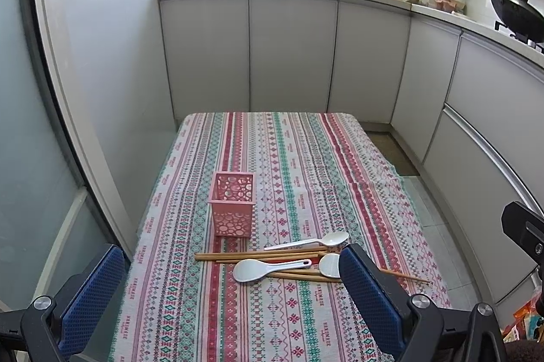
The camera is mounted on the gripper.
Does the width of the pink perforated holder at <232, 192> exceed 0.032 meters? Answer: yes
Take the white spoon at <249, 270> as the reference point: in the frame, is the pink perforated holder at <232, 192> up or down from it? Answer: up
